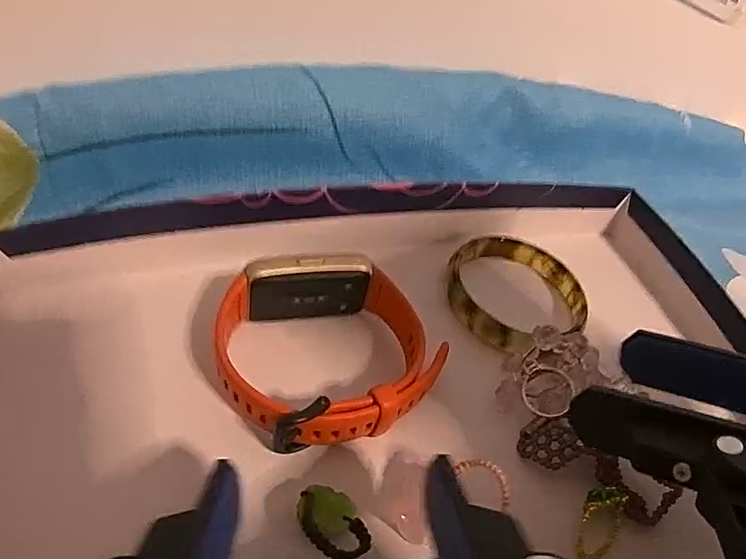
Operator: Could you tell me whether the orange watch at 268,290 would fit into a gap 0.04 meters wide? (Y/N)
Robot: N
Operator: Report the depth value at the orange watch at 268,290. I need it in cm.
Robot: around 16.9 centimeters
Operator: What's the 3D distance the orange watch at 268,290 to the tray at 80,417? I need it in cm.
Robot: around 7.3 centimeters
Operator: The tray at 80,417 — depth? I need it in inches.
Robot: around 5.8 inches
